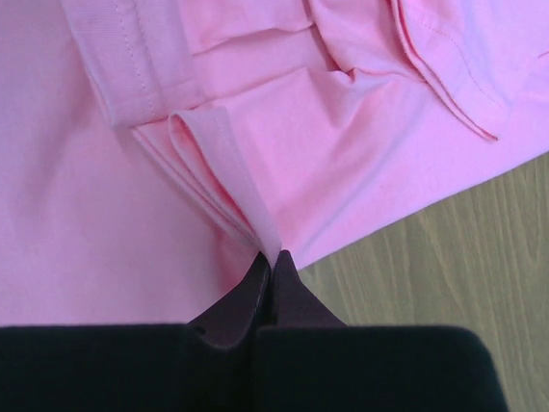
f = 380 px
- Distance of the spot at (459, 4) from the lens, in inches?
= 7.5
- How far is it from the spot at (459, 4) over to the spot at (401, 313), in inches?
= 7.3
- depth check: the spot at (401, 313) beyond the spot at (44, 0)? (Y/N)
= Y
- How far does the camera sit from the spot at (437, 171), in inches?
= 8.8
